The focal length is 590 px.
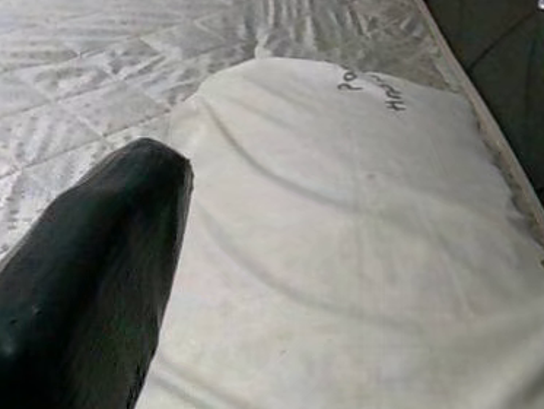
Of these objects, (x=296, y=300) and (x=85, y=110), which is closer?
(x=296, y=300)

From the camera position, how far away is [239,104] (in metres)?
0.574

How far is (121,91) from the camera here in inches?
31.75

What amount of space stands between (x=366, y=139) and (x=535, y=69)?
351 millimetres

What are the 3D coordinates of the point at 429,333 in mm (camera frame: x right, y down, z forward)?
(96, 78, 356)

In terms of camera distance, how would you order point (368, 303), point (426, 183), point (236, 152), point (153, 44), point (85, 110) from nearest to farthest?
point (368, 303) → point (426, 183) → point (236, 152) → point (85, 110) → point (153, 44)

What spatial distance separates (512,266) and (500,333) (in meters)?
0.066

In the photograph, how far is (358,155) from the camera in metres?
0.481

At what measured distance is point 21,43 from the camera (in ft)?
2.854

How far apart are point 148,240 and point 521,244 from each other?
0.408m

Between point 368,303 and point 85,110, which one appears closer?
point 368,303

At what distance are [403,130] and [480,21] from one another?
46.3 cm

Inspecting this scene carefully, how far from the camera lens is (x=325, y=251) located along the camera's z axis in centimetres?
40.0

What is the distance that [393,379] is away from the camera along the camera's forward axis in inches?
13.22

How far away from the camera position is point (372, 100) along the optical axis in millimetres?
563

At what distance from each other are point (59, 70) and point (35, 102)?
0.079m

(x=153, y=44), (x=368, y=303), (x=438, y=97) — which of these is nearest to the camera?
(x=368, y=303)

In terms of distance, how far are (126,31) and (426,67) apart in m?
0.483

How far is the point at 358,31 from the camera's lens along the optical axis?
1.001 metres

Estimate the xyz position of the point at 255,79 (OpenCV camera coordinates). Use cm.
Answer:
(-1.6, -13.2, 61.6)

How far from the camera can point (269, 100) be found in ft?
1.858

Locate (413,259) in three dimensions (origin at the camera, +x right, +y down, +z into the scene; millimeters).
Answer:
(96, 37, 395)

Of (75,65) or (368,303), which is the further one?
(75,65)
